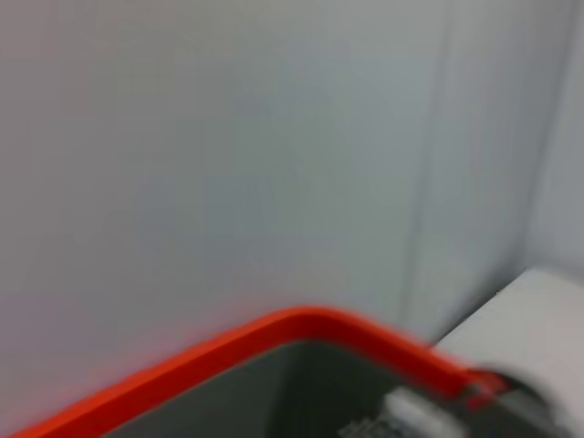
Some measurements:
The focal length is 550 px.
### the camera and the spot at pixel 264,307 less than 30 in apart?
Yes

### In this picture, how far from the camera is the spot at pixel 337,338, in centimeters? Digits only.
38.3

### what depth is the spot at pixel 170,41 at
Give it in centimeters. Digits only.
26.6

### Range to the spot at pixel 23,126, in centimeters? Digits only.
22.7

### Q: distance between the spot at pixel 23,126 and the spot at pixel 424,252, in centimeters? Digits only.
42.3

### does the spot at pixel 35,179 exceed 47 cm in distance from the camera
No

